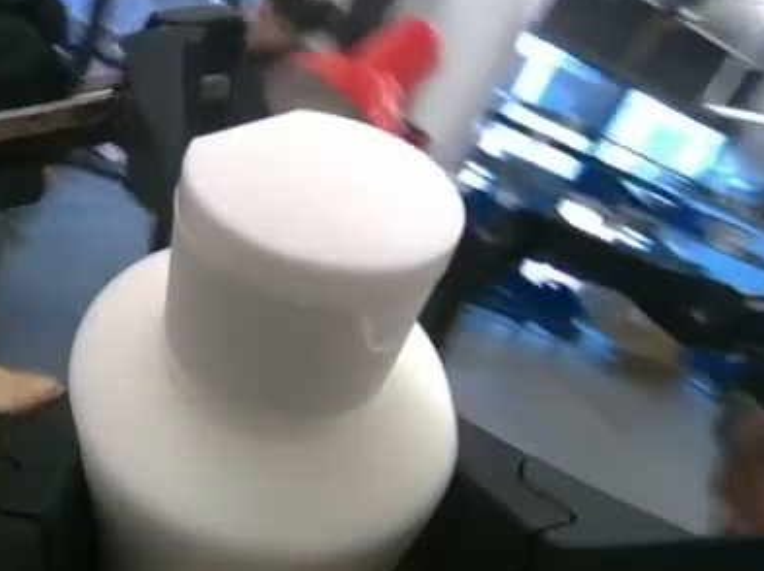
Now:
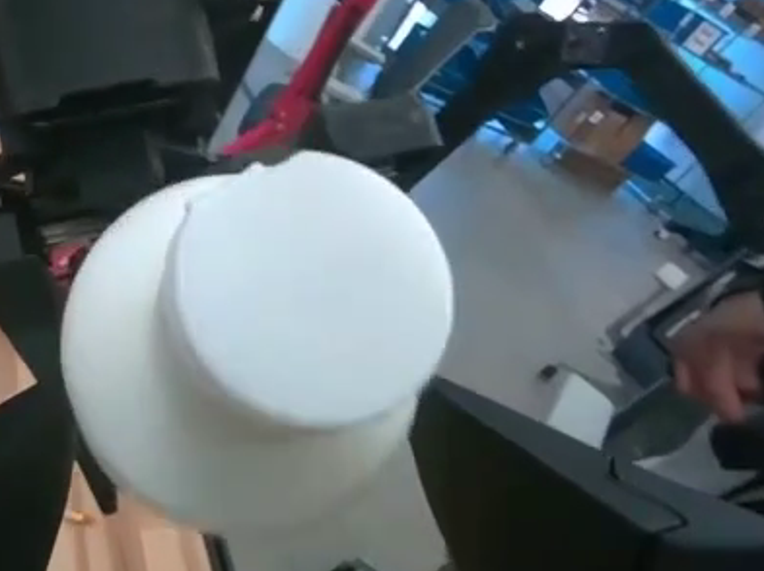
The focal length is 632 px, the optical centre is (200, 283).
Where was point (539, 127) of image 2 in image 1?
[579, 327]
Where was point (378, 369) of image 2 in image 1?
moved
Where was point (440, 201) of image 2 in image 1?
[490, 409]
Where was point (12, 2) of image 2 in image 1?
moved
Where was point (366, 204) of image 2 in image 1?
moved
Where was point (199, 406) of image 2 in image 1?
moved
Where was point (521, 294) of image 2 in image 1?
hidden
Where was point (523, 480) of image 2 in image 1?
on the gripper
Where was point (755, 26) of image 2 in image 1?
out of view
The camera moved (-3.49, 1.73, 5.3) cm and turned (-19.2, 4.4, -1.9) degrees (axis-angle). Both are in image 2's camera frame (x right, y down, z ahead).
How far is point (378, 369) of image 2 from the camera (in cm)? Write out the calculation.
Same point in image 1: it moved, so can't triangulate
Depth by eye: about 7.4 cm
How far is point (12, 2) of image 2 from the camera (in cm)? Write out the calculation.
Same point in image 1: it moved, so can't triangulate
Depth by eye: about 13.3 cm
